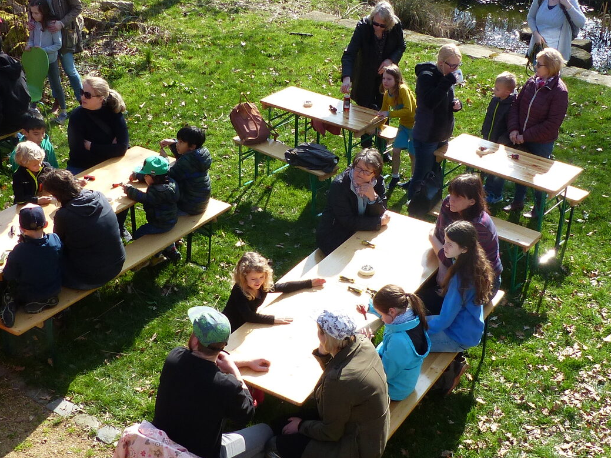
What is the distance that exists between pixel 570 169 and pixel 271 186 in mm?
3211

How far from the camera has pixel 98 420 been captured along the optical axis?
20.8ft

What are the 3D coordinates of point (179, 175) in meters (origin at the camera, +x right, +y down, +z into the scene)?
(-1.15, -0.49, 7.56)

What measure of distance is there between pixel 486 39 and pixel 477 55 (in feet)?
11.7

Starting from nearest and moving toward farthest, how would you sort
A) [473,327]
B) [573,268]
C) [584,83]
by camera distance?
1. [473,327]
2. [573,268]
3. [584,83]

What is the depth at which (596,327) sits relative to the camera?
747 cm

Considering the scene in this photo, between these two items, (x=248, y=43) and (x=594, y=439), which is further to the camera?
(x=248, y=43)

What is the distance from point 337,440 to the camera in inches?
202

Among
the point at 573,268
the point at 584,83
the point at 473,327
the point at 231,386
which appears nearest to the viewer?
the point at 231,386

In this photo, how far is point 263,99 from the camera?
9.49 m

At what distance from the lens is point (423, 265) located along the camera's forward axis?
6819mm

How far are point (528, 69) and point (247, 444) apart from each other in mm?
8455

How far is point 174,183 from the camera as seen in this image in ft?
24.3

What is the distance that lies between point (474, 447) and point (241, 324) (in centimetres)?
198

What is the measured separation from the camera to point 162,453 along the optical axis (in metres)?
4.71

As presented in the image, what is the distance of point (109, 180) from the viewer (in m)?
7.89

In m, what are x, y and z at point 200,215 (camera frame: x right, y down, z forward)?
(-0.98, -0.13, 7.81)

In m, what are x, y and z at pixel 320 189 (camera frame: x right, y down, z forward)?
(0.16, -0.45, 9.33)

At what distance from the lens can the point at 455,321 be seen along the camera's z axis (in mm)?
6148

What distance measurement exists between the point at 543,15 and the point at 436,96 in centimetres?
262

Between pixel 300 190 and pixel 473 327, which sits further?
pixel 300 190

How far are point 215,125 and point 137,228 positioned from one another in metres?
2.97

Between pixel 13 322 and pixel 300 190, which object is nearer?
pixel 13 322
